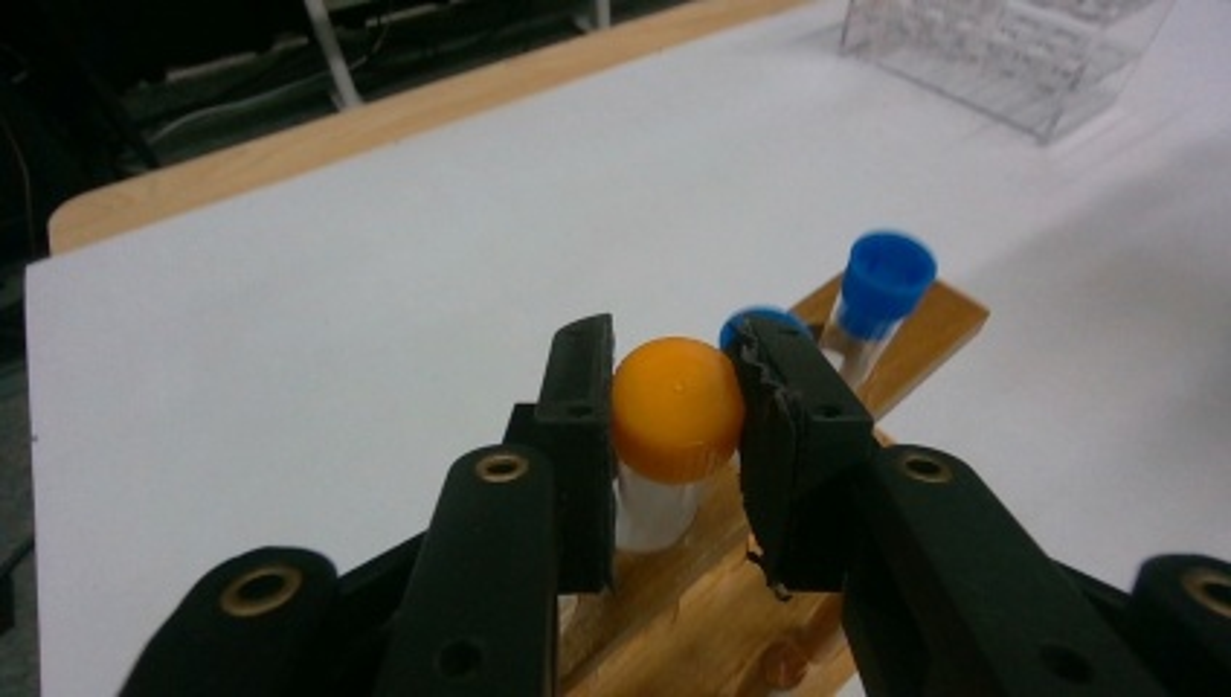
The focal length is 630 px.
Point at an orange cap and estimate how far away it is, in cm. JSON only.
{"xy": [677, 402], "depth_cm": 8.7}
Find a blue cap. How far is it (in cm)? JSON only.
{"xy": [889, 268], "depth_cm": 10.9}
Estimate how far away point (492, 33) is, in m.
1.912
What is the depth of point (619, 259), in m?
0.310
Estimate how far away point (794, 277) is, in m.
0.297
